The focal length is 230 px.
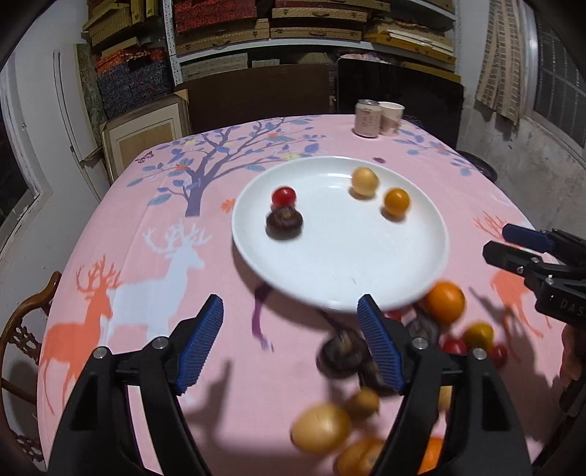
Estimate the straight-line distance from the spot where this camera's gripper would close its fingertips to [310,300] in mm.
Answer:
45

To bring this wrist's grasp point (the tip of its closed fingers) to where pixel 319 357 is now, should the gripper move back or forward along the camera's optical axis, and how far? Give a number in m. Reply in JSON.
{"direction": "forward", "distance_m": 0.030}

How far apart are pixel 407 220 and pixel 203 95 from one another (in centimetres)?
128.6

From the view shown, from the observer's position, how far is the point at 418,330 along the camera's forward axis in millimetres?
161

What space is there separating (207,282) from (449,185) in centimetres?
43.6

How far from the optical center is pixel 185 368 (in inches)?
2.52

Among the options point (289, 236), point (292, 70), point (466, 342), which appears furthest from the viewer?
point (292, 70)

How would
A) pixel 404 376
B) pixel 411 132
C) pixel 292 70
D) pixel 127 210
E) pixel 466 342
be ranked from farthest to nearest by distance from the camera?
pixel 292 70 > pixel 411 132 > pixel 127 210 > pixel 466 342 > pixel 404 376

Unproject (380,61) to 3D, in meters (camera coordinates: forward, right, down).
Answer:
(1.006, 0.579, -1.144)

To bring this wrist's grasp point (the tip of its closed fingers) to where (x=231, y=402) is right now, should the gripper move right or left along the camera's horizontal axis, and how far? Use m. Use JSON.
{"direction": "left", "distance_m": 0.048}

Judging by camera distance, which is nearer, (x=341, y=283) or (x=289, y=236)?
(x=341, y=283)

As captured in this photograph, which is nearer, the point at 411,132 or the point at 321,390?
the point at 321,390

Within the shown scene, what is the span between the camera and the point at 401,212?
262 millimetres

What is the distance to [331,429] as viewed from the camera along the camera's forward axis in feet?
0.355

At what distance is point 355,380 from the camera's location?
6.16 inches

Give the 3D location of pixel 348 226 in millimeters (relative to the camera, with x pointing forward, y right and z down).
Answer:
(272, 72, -18)

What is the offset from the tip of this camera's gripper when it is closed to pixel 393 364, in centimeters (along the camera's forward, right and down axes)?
(-6.5, 3.8, 1.0)

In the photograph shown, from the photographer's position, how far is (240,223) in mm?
245

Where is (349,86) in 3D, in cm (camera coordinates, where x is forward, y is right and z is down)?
(102.0, 33.9, -87.1)

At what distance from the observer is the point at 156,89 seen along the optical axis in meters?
0.989

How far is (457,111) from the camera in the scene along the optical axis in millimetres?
1105

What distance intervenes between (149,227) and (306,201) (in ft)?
0.771

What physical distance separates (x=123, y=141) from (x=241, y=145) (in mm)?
1146

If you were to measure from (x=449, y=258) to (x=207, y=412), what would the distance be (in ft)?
1.023

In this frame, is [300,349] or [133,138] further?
[133,138]

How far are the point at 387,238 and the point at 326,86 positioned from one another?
1.233 meters

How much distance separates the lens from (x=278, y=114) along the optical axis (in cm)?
117.0
